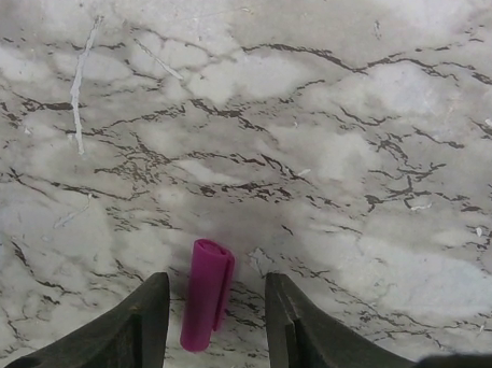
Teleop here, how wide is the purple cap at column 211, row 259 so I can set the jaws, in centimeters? 1.4 cm
